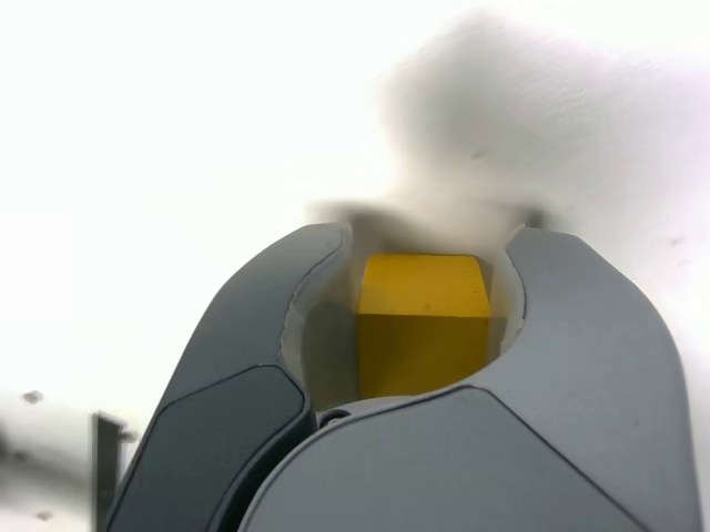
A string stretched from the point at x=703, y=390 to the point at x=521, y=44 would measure 14.9 cm.
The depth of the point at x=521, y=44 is 12.9 cm.
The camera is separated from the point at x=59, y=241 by 20.1 cm.
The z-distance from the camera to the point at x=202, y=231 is 18.2 cm.
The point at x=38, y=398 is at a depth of 26.2 cm.
